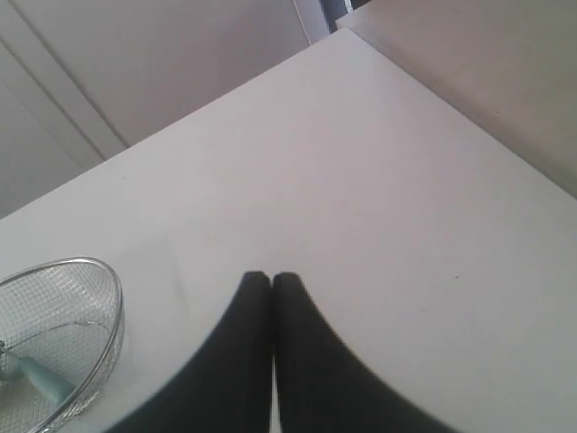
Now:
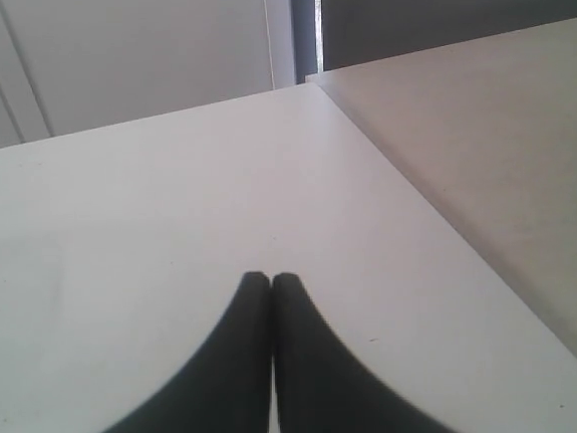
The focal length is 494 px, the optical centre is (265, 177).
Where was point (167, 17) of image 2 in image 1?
[189, 3]
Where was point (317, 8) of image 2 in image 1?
out of view
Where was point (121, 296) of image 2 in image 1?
[233, 284]
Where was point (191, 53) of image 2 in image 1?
[220, 29]
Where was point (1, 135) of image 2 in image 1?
[82, 156]
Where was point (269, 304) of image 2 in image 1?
on the gripper
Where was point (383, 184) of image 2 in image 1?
[437, 119]
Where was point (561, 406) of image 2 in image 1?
out of view
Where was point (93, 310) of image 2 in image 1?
[215, 301]
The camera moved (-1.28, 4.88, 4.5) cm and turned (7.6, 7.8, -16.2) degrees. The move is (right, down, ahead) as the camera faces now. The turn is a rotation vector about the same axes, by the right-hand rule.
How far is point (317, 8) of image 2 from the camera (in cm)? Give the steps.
Same point in image 1: out of view, so can't triangulate
Estimated depth ≈ 100.7 cm
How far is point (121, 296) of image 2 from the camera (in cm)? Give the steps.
Same point in image 1: (233, 284)
Lens distortion: small
Without the rotation = (233, 284) rotated by (-7.6, -7.8, 16.2) degrees = (122, 334)
Disparity in y = 334 - 296 = 38 px
Pixels from centre = 334 - 177 = 157 px
Depth = (focal length · move down - pixels from centre · move ahead) / disparity = (494 · 4.88 - 157 · 4.5) / 38 = (2410.72 - 706.5) / 38 = 1704.22 / 38 = 44.8 cm
